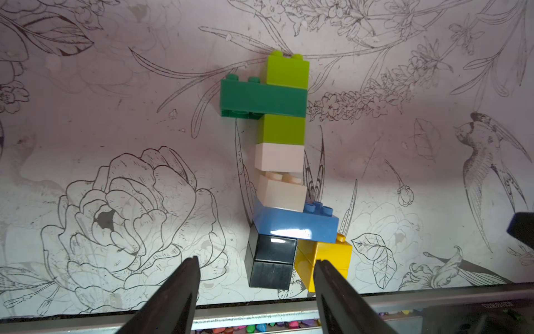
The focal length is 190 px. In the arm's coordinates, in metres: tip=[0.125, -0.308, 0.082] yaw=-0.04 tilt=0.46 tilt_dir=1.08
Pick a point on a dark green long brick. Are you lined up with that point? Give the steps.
Dark green long brick: at (251, 99)
Going straight down, the gripper lands at: (241, 219)
Gap right in the picture: about 0.004 m
Gap up in the picture: about 0.091 m
Picture right, in the arm's axes = (cos(yaw), sin(yaw)) = (cos(-0.04), sin(-0.04)) = (0.999, -0.040)
Picture up, in the arm's axes = (-sin(yaw), cos(yaw)) = (0.040, 0.999)
Move = gap right * picture right + gap up * picture up = 0.004 * (0.999, -0.040) + 0.091 * (0.040, 0.999) = (0.008, 0.091) m
Goal = tip + move = (0.125, -0.308) + (0.008, 0.091) = (0.133, -0.217) m
Distance to move = sqrt(0.008^2 + 0.091^2) = 0.091 m
Lined up (within 0.02 m)? 0.091 >= 0.02, so no
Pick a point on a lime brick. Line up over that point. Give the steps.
Lime brick: at (280, 129)
Going straight down, the gripper lands at: (241, 219)
Gap right in the picture: about 0.026 m
Gap up in the picture: about 0.072 m
Picture right, in the arm's axes = (cos(yaw), sin(yaw)) = (cos(-0.04), sin(-0.04)) = (0.999, -0.040)
Picture up, in the arm's axes = (-sin(yaw), cos(yaw)) = (0.040, 0.999)
Move = gap right * picture right + gap up * picture up = 0.026 * (0.999, -0.040) + 0.072 * (0.040, 0.999) = (0.029, 0.071) m
Goal = tip + move = (0.125, -0.308) + (0.029, 0.071) = (0.154, -0.237) m
Distance to move = sqrt(0.029^2 + 0.071^2) = 0.077 m
Already lined up (within 0.02 m)? 0.077 >= 0.02, so no
